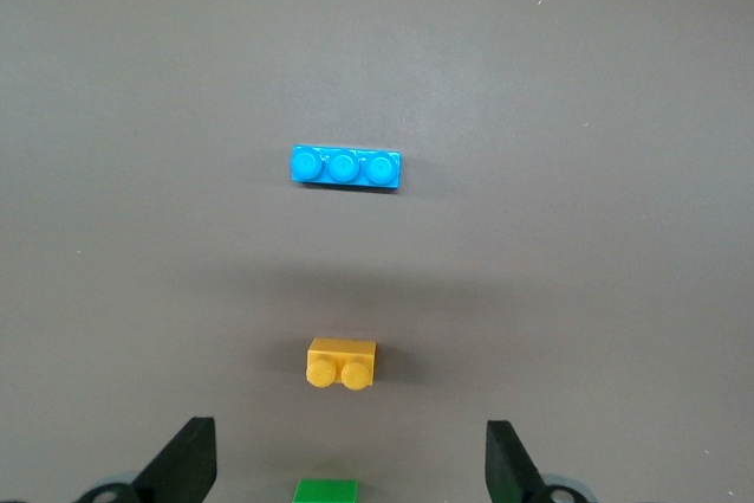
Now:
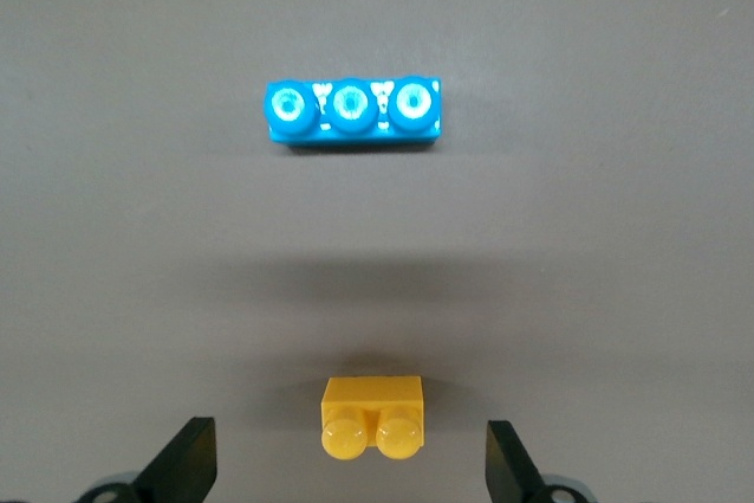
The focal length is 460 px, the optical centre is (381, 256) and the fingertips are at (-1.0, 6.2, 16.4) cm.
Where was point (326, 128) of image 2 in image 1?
[327, 177]
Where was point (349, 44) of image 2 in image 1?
[347, 121]
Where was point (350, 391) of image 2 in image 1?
[327, 346]
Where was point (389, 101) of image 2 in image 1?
[366, 166]
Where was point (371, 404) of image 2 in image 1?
[340, 354]
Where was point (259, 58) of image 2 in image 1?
[288, 124]
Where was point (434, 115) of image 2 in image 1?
[394, 176]
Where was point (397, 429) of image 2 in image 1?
[354, 369]
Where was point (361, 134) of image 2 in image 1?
[348, 182]
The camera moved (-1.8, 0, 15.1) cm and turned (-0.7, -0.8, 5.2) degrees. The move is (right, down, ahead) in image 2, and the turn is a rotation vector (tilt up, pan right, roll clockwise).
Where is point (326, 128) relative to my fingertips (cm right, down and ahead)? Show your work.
In image 1: (327, 177)
Lens distortion: small
Corrected for the turn = (327, 177) rotated by (0.7, 0.8, -5.2) degrees = (326, 176)
Parallax in y = 176 - 128 = 48 px
Pixels from centre = 176 - 256 = -80 px
Depth = (focal length · move down - pixels from centre · move ahead) / parallax = (460 · 0 - (-80) · 15.1) / 48 = (0 - (-1208)) / 48 = 1208 / 48 = 25.2 cm
Right of the camera = (x - centre x) · depth / focal length = (326 - 381) · 25.2 / 460 = -3.0 cm
Down from the camera = (y - centre y) · depth / focal length = (128 - 256) · 25.2 / 460 = -7.0 cm
From the fingertips = (right, down, depth) - fingertips = (-3.0, -7.0, 25.2) - (-1.0, 6.2, 16.4) = (-2.0, -13.2, 8.8) cm
Between the fingers? no
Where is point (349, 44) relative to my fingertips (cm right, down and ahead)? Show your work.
In image 1: (347, 121)
Lens distortion: small
Corrected for the turn = (347, 121) rotated by (0.7, 0.8, -5.2) degrees = (341, 118)
Parallax in y = 118 - 44 = 74 px
Pixels from centre = 118 - 256 = -138 px
Depth = (focal length · move down - pixels from centre · move ahead) / parallax = (460 · 0 - (-138) · 15.1) / 74 = (0 - (-2083.8)) / 74 = 2083.8 / 74 = 28.2 cm
Right of the camera = (x - centre x) · depth / focal length = (349 - 381) · 28.2 / 460 = -2.0 cm
Down from the camera = (y - centre y) · depth / focal length = (44 - 256) · 28.2 / 460 = -13.0 cm
From the fingertips = (right, down, depth) - fingertips = (-2.0, -13.0, 28.2) - (-1.0, 6.2, 16.4) = (-1.0, -19.2, 11.8) cm
Between the fingers? no
